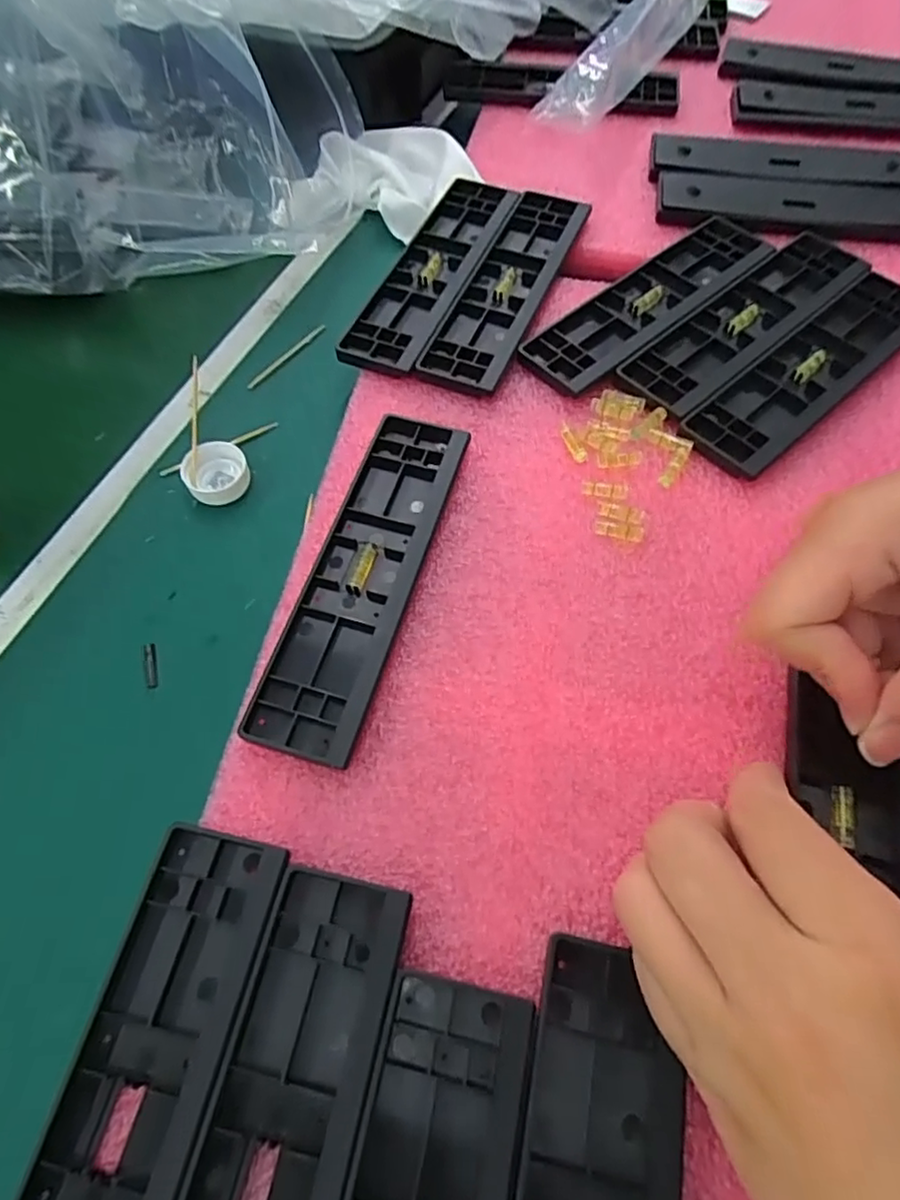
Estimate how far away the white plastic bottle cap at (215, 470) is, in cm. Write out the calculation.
Edge pixels: (179, 474), (251, 474)
True size ≈ 3.6 cm
Apparent size = 251 - 179 = 72 px
Focal length ≈ 620 px
Depth = focal length · true size / apparent size = 620 · 3.6 / 72 = 31.0 cm
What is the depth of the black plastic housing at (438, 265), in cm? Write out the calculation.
Edge pixels: (484, 183), (368, 369)
True size ≈ 12.2 cm
Apparent size = √((484 - 368)² + (369 - 183)²) = 219 px
Depth = focal length · true size / apparent size = 620 · 12.2 / 219 = 34.5 cm
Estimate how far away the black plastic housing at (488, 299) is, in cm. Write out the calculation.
Edge pixels: (552, 196), (449, 386)
True size ≈ 11.8 cm
Apparent size = √((552 - 449)² + (386 - 196)²) = 216 px
Depth = focal length · true size / apparent size = 620 · 11.8 / 216 = 33.9 cm
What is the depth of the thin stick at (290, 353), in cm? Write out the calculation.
Edge pixels: (248, 388), (325, 326)
True size ≈ 5.6 cm
Apparent size = √((325 - 248)² + (388 - 326)²) = 99 px
Depth = focal length · true size / apparent size = 620 · 5.6 / 99 = 35.1 cm
